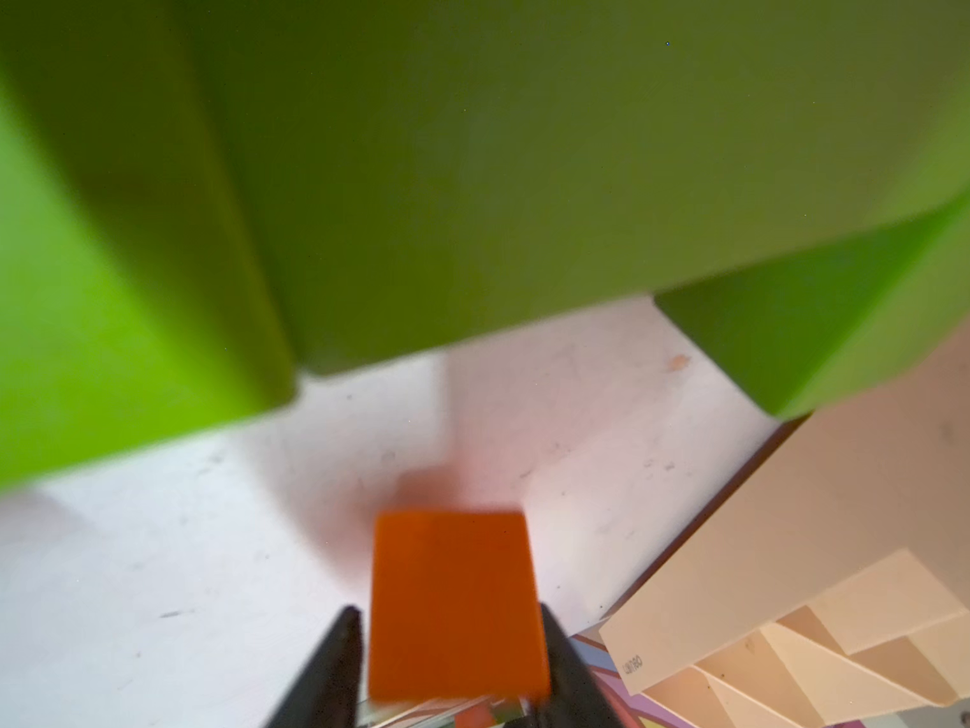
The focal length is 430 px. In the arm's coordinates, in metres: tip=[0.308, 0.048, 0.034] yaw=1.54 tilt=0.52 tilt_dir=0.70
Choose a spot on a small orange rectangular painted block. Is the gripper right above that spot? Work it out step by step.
Small orange rectangular painted block: at (455, 582)
Spot straight below the gripper: (417, 519)
Gap right in the picture ≈ 0.001 m
Gap up in the picture ≈ 0.020 m (as if seen from straight overhead; perspective puts the point's pixel below the landing spot)
Picture right, in the arm's axes = (cos(yaw), sin(yaw)) = (cos(1.54), sin(1.54)) = (0.031, 1.000)
Picture up, in the arm's axes = (-sin(yaw), cos(yaw)) = (-1.000, 0.031)
Move = gap right * picture right + gap up * picture up = 0.001 * (0.031, 1.000) + 0.020 * (-1.000, 0.031) = (-0.020, 0.002) m
New position = tip + move = (0.308, 0.048) + (-0.020, 0.002) = (0.288, 0.050) m
Length of the move = sqrt((-0.020)^2 + 0.002^2) = 0.02010 m
Lined up (within 0.02 m)? 0.02010 >= 0.02, so no
